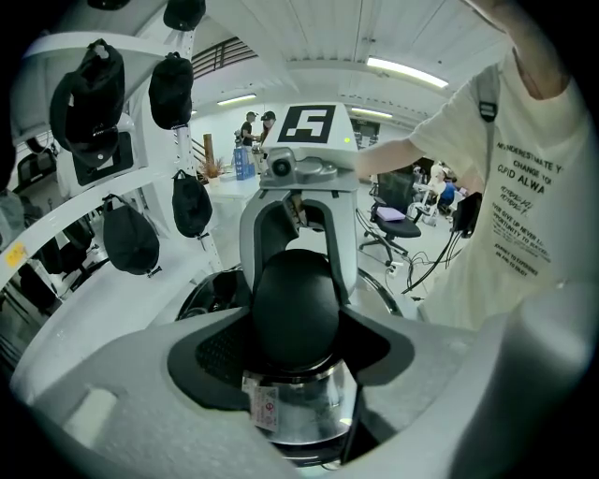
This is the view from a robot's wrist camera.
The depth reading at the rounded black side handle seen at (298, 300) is ninety-eight millimetres.
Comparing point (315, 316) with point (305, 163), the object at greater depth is point (305, 163).
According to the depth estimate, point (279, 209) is one hundred forty millimetres from the camera.
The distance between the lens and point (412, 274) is one thousand three hundred fifty-two millimetres.
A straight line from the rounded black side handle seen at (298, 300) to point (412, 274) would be one thousand eight hundred ninety-three millimetres long.
